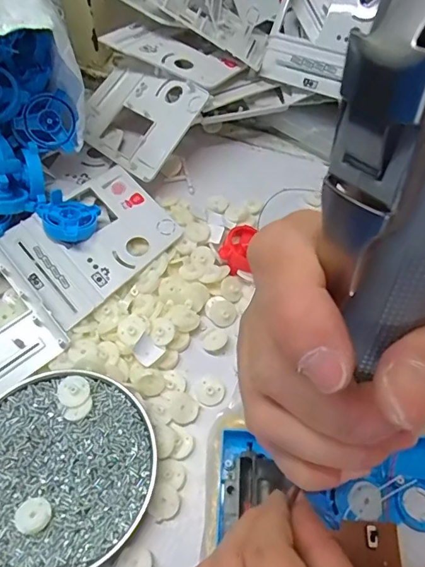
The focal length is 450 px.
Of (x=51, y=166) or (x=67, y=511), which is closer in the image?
(x=67, y=511)

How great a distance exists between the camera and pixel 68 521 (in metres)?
0.303

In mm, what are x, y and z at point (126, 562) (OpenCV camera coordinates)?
(-58, 187, 299)

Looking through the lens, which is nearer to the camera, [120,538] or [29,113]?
[120,538]

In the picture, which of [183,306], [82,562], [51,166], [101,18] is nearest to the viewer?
[82,562]

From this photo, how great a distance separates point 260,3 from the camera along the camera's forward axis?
0.542 m

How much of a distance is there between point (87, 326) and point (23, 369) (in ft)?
0.197

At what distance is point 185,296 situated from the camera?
39.9cm

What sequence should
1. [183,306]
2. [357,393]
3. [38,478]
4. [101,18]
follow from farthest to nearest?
[101,18], [183,306], [38,478], [357,393]

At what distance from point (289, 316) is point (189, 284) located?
0.983 feet

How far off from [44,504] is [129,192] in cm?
28.0

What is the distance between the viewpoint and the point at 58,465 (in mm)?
321

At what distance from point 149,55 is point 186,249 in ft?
0.742

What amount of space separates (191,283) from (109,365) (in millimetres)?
103

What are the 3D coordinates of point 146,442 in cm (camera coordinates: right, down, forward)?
(-4.8, 11.7, 32.6)

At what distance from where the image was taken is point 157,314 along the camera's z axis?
38.7cm

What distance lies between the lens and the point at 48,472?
1.048 feet

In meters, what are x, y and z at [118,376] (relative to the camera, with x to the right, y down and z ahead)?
(-0.076, 0.074, 0.357)

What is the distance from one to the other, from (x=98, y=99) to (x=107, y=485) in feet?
1.347

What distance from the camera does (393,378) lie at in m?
0.108

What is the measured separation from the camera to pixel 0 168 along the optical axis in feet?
1.313

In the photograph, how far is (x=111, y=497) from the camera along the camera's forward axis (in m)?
0.313

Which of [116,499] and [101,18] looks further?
[101,18]
